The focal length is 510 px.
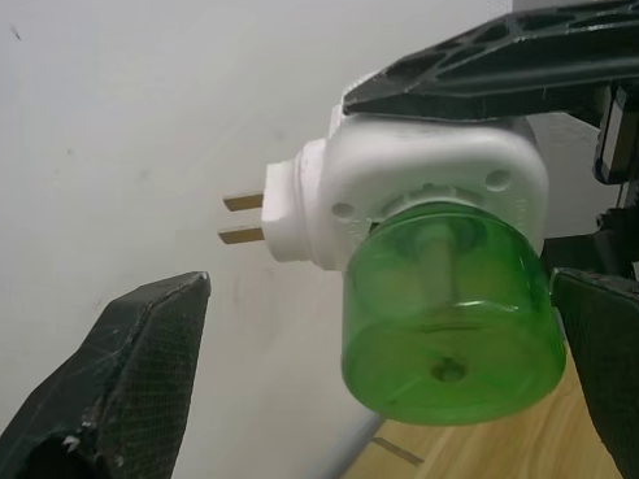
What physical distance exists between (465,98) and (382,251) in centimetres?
3.2

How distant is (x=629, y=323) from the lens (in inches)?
2.89

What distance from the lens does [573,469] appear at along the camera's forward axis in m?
0.374

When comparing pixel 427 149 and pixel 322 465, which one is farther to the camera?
pixel 322 465

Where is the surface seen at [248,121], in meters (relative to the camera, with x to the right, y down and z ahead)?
(-0.035, -0.059, 0.258)

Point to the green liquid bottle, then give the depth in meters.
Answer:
[452, 317], 0.085 meters

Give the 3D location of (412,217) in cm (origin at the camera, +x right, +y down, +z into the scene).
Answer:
(1.8, -0.4, 10.0)

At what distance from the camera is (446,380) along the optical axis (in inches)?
3.68

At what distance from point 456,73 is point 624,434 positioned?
0.216ft

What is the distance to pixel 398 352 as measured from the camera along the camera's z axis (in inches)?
3.56

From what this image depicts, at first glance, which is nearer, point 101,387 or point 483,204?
point 101,387

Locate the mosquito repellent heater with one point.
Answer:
(427, 181)

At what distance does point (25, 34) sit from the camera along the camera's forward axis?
0.547 ft

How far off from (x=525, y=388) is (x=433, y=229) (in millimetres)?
34

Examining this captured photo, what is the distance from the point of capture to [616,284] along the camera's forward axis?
8.3cm

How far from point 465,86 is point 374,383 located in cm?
5.7

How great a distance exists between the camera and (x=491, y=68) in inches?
3.62

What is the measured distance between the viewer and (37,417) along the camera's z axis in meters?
0.061
